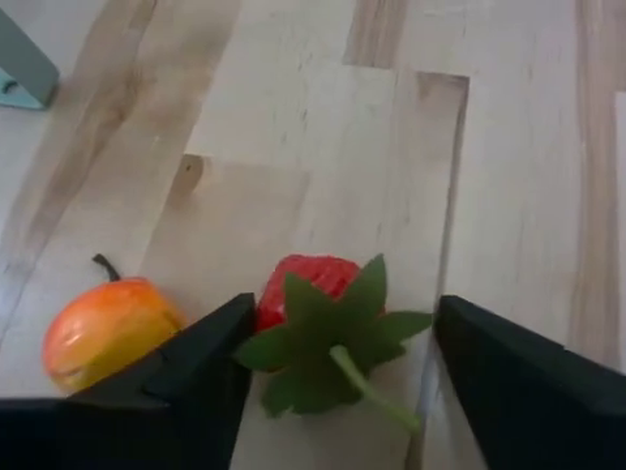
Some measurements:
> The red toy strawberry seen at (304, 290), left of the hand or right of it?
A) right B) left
B
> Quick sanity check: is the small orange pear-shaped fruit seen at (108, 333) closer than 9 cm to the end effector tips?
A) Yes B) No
A
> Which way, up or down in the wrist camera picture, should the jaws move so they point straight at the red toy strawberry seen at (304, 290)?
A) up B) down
A
